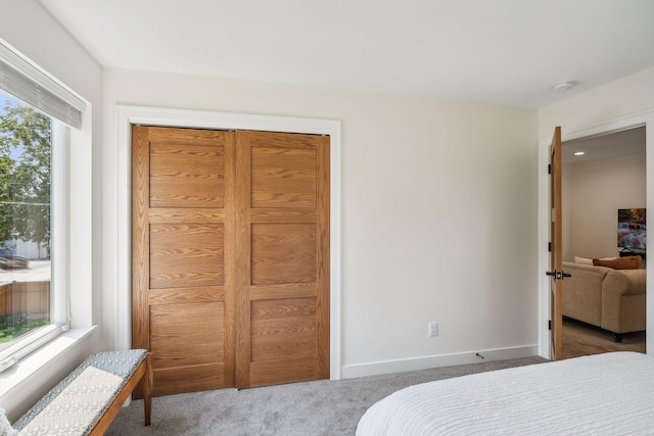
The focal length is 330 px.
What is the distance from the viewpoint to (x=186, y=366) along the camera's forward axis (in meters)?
2.46

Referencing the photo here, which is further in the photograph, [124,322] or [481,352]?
[481,352]

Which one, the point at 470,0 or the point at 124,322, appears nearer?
the point at 470,0

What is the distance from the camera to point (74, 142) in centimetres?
213

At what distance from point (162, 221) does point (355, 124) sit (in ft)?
5.49

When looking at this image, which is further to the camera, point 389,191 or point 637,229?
point 637,229

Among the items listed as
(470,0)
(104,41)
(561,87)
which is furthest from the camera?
(561,87)

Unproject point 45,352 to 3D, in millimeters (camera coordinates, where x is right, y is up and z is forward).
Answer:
(-1510, -724, 1775)

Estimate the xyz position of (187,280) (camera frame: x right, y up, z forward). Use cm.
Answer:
(-104, -46, 246)

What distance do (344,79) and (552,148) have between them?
1.91 metres

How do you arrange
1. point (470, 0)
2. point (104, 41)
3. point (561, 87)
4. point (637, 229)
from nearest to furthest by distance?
point (470, 0) → point (104, 41) → point (561, 87) → point (637, 229)

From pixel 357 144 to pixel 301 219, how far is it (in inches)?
30.4

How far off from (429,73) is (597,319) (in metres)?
3.57

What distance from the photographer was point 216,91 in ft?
8.19

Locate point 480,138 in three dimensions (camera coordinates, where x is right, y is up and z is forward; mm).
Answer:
(1415, 733, 3045)

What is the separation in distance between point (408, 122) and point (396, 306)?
1600 mm

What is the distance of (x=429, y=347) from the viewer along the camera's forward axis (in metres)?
2.93

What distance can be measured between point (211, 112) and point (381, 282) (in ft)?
6.27

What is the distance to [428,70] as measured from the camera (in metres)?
2.40

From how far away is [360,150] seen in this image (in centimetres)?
276

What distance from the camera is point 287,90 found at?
2.62 m

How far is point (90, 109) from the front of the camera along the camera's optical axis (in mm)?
2160

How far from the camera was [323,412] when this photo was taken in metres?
2.24
